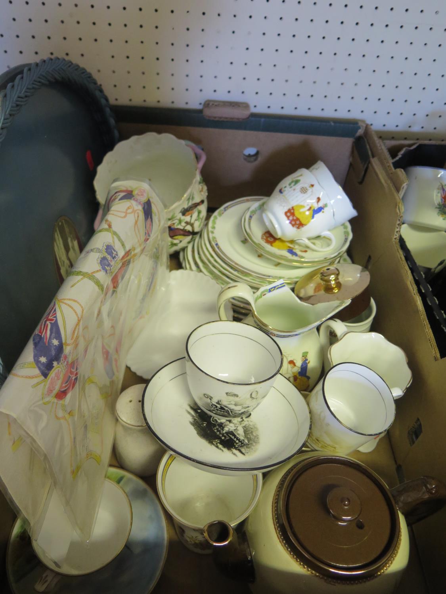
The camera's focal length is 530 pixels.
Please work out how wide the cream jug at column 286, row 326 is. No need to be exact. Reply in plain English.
The cream jug at column 286, row 326: about 4 inches.
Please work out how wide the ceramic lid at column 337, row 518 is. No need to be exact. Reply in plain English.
The ceramic lid at column 337, row 518: about 4 inches.
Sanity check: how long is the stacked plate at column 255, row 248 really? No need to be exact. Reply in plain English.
It's about 7 inches long.
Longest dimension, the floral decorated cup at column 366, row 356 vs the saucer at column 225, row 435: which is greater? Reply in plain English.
I think the saucer.
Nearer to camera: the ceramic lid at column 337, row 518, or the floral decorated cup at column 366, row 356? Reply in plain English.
That's the ceramic lid.
